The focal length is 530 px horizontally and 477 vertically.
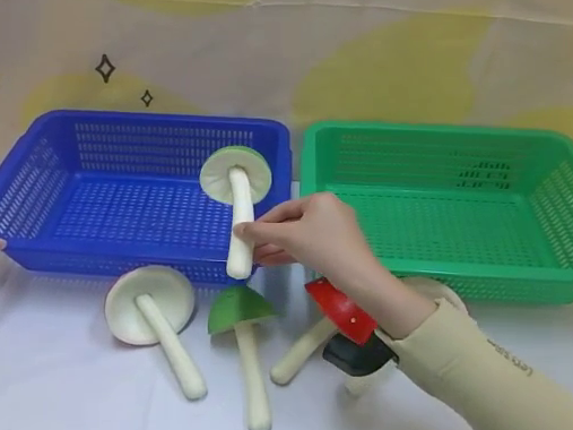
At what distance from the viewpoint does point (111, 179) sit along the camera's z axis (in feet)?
2.501

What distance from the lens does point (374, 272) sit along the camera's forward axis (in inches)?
16.58

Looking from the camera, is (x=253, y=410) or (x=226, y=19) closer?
(x=253, y=410)

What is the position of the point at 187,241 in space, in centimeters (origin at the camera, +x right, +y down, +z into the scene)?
(-12.8, 3.8, 68.6)

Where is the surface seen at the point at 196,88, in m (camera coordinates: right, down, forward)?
(-0.121, -0.188, 0.698)

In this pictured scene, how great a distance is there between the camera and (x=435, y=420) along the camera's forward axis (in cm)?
56.2

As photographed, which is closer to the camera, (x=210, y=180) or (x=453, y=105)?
(x=210, y=180)

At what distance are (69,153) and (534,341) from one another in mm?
662

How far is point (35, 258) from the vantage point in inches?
25.51

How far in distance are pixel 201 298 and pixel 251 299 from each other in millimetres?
80

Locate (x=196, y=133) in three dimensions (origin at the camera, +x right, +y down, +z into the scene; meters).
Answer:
(-0.127, -0.127, 0.736)

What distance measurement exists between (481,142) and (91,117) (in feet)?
1.748

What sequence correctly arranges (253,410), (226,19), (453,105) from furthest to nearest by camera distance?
(453,105) → (226,19) → (253,410)

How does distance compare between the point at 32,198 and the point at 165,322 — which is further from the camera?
the point at 32,198

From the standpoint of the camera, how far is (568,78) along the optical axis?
2.270 ft

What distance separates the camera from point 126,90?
69.6 cm

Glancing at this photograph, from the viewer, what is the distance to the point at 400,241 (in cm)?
72.3

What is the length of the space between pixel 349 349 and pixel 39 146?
1.647 feet

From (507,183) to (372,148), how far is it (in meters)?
0.203

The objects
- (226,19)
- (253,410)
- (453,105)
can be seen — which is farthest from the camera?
(453,105)

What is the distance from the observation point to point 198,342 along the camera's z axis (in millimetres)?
588

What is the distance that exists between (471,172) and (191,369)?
1.581 ft

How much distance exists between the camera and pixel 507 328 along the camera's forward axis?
681mm
